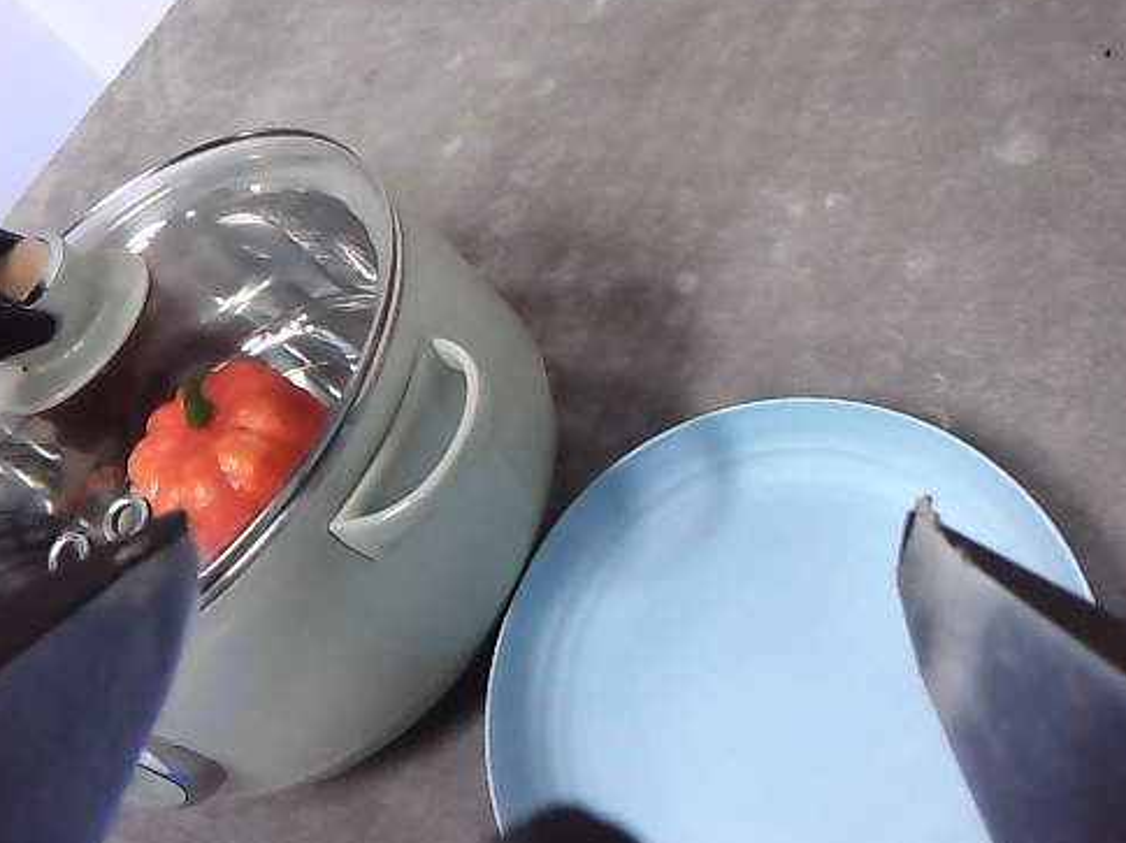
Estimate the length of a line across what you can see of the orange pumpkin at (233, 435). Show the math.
Real size ≈ 7.0 cm
Edge pixels: (157, 512), (288, 381)
Size in pixels = √((288 − 157)² + (512 − 381)²) = 185 px
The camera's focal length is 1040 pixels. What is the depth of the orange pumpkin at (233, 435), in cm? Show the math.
Distance from the camera = focal length × real size ÷ size in pixels = 1040 × 7.0 ÷ 185 = 39.4 cm
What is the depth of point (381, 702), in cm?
36.8
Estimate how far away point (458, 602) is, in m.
0.37
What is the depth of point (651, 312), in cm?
47.4
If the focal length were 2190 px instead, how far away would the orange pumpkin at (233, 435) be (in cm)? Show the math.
Distance from the camera = focal length × real size ÷ size in pixels = 2190 × 7.0 ÷ 185 = 82.9 cm
